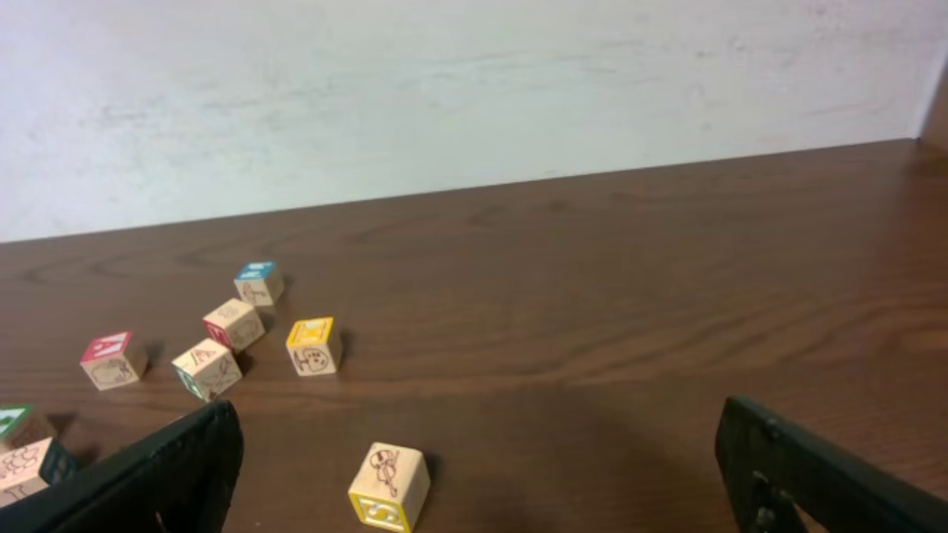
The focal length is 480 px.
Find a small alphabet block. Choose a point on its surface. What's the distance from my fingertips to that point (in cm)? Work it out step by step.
Where the fingertips would meet: at (468, 440), depth ~ 9.5 cm
Small alphabet block: at (393, 481), depth ~ 24.2 cm
Ahead = object depth - fingertip depth = 24.2 - 9.5 = 14.7 cm
Right of the fingertips ~ -3.8 cm
Down from the fingertips ~ 7.5 cm
Total distance = sqrt(ahead**2 + right**2 + down**2) = sqrt(14.7**2 + (-3.8)**2 + 7.5**2) = 16.9 cm
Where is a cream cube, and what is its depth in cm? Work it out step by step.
Pixel: (231, 323)
Edges: (221, 305), (247, 345)
Size in the image = sqrt((247 - 221)**2 + (345 - 305)**2) = 48 px
Real size ~ 3.8 cm
Distance = focal length * real size / size in the image = 480 * 3.8 / 48 = 38.0 cm
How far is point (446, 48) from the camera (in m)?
0.520
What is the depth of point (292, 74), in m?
0.532
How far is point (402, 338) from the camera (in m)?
0.382
